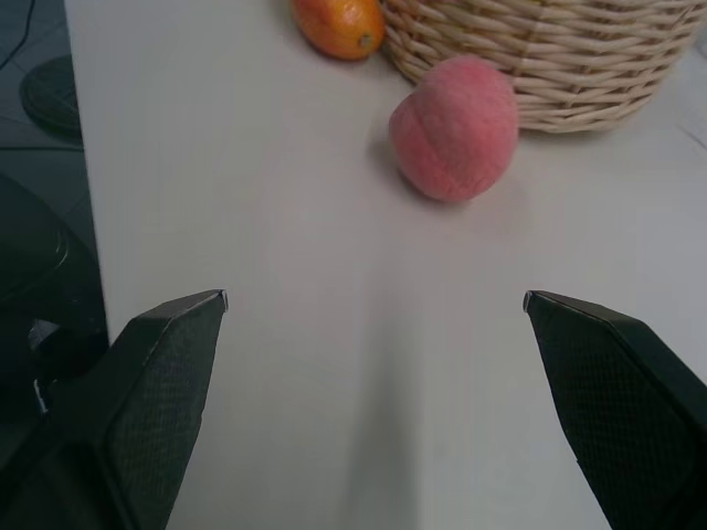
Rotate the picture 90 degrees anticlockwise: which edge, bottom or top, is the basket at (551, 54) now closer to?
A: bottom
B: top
B
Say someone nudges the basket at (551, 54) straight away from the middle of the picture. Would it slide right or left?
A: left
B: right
B
